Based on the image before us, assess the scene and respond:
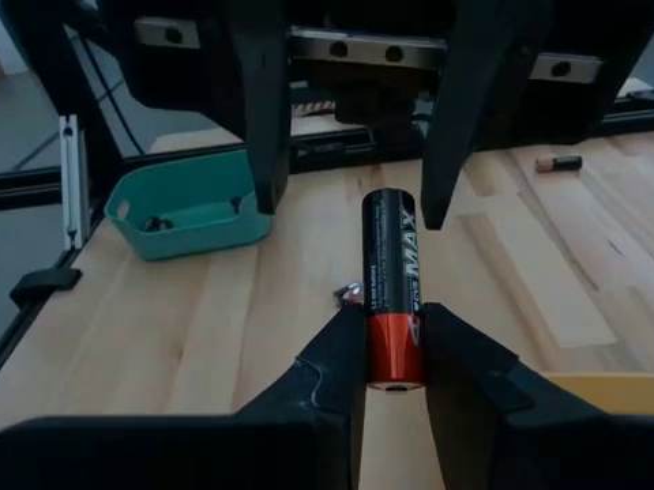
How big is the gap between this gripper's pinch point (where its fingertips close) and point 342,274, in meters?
0.286

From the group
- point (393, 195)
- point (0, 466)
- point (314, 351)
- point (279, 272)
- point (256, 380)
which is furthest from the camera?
point (279, 272)

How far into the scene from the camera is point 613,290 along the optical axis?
33.7 cm

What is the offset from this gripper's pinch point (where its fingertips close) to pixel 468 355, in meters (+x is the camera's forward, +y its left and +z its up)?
(-0.034, -0.009, 0.000)

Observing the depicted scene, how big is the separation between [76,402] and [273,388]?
32.3 cm

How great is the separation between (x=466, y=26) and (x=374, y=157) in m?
0.420

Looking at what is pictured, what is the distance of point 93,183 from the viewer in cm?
53.4

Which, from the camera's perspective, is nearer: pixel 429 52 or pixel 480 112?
pixel 480 112

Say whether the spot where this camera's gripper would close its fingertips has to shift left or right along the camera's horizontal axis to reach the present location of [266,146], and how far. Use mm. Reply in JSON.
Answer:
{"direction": "left", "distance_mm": 31}

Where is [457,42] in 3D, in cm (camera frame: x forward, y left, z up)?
(12.8, -3.8, 6.0)

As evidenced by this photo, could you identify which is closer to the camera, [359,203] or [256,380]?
[256,380]

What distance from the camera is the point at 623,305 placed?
0.323 meters

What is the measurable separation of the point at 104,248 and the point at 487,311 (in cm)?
39.1

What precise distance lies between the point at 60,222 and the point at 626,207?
25.23 inches

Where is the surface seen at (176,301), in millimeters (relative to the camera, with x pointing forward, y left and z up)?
(396, 133, -50)

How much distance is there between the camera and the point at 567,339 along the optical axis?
1.005 feet

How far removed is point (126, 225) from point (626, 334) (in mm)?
419

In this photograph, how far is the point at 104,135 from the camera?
0.529 meters

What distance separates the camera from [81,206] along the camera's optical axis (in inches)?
19.60

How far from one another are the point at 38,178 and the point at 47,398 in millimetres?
373

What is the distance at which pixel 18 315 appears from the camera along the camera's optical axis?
41.1 centimetres

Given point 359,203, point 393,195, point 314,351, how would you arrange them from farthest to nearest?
point 359,203
point 393,195
point 314,351

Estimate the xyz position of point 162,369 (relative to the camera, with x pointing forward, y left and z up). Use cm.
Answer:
(33.6, 12.3, -9.4)

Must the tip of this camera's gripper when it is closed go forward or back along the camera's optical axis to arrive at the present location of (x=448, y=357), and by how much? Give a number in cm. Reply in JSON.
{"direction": "back", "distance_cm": 3.0}

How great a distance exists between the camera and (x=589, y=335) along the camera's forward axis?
0.307 meters

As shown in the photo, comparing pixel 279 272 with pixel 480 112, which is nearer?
pixel 480 112

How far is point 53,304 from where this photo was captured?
0.415 meters
